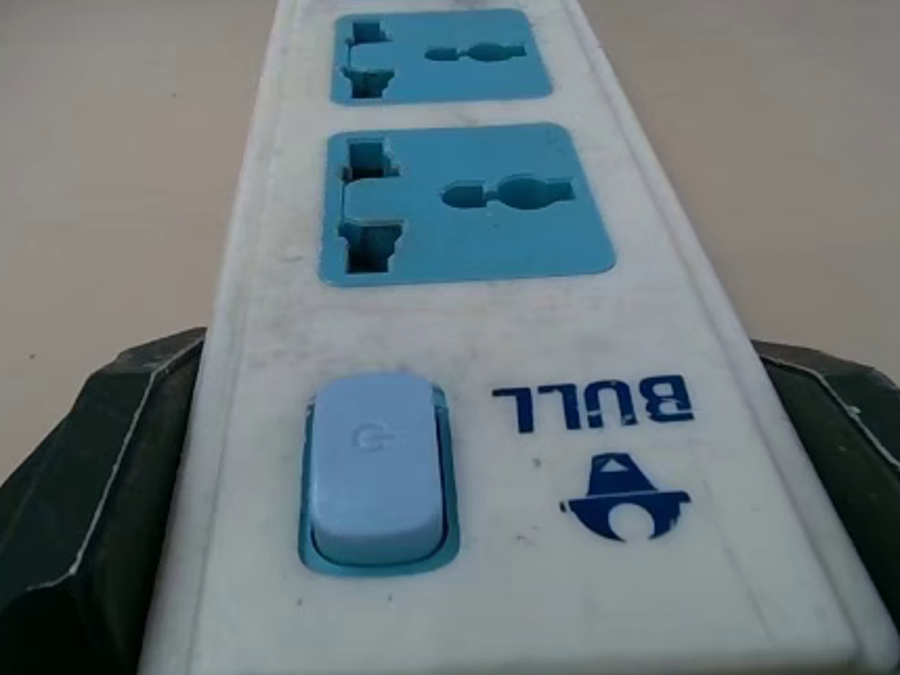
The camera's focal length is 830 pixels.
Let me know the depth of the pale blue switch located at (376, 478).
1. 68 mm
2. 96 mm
1. 68 mm
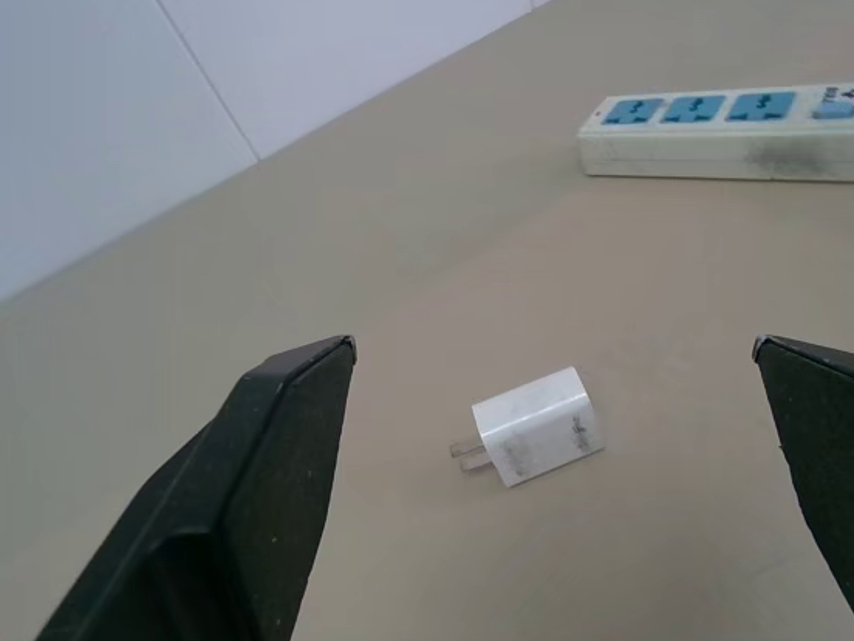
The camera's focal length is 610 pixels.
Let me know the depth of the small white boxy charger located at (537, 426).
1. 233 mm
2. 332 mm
1. 233 mm
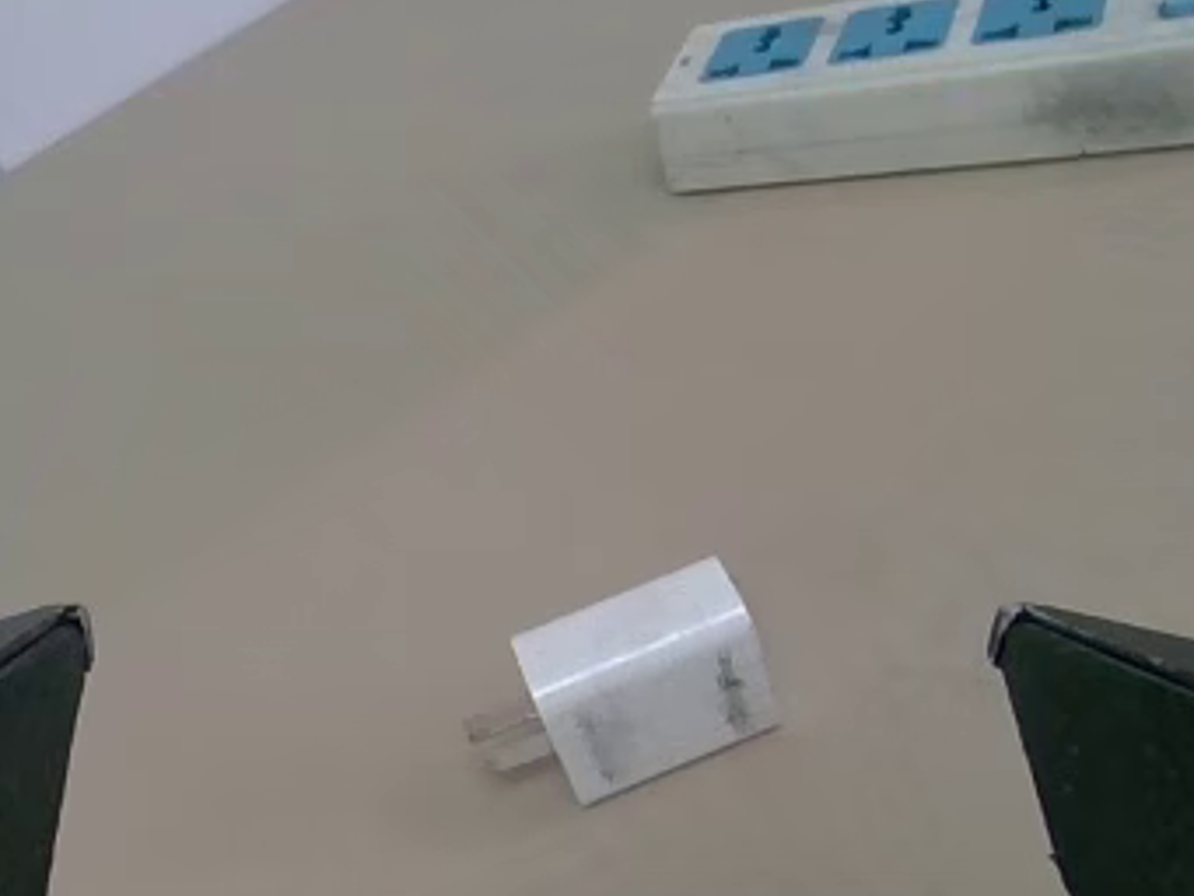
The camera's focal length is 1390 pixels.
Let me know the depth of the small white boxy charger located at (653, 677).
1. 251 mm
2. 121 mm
1. 251 mm
